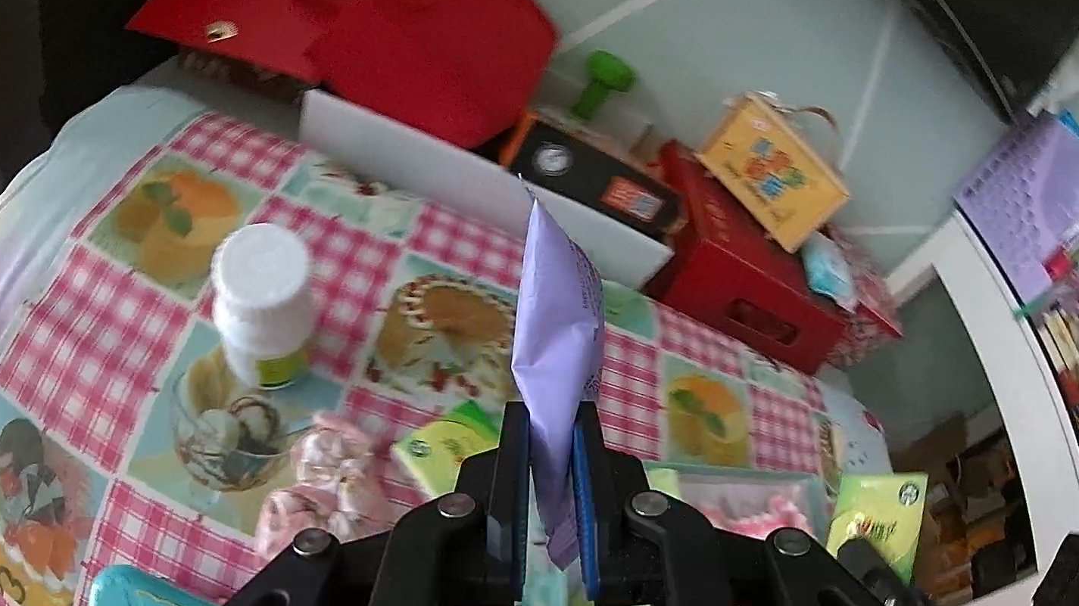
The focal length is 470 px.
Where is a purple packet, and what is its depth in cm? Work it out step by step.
Location: (560, 300)
Edge pixels: (514, 379), (598, 388)
Span in the image = √((598 - 514)² + (388 - 379)²) = 84 px
True span ≈ 2.2 cm
Depth = focal length · true span / span in the image = 470 · 2.2 / 84 = 12.3 cm
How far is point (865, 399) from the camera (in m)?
1.143
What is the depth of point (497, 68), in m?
0.421
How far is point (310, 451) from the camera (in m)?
0.224
